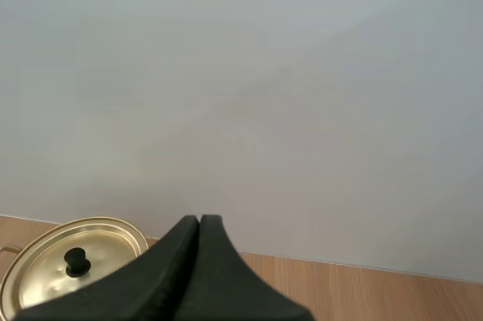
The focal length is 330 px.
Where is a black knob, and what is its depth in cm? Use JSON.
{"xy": [78, 266], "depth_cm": 38.3}
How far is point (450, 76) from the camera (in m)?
0.327
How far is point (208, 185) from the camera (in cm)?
45.3
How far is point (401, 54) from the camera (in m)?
0.322
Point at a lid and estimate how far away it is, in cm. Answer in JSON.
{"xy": [81, 251], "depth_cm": 38.7}
